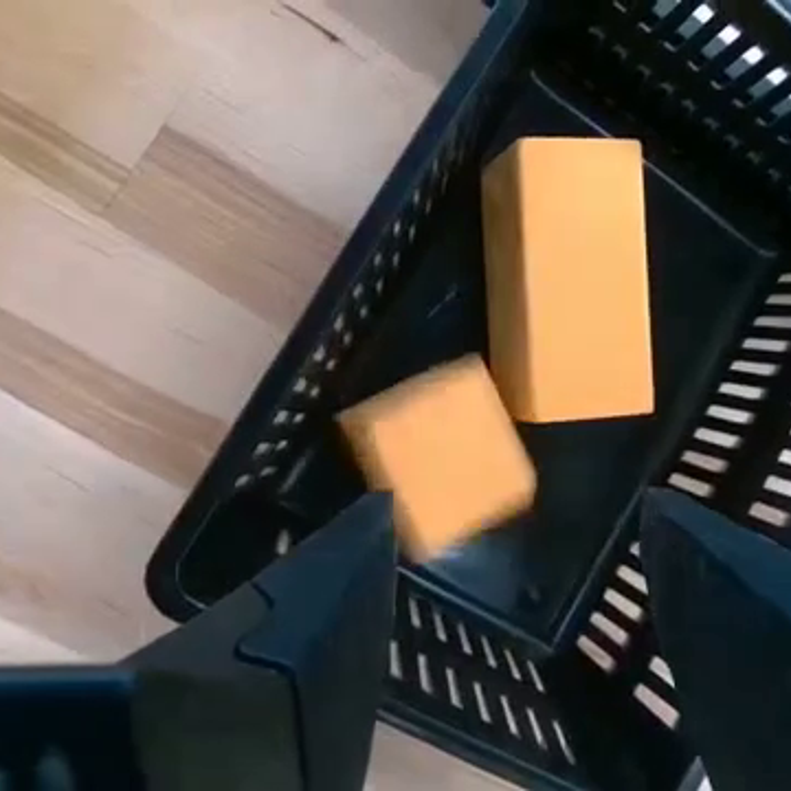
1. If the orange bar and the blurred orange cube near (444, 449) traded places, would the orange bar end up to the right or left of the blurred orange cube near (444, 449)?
left
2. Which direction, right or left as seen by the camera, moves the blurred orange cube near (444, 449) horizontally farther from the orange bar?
left
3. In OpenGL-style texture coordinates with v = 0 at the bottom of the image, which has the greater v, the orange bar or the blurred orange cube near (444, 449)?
the orange bar
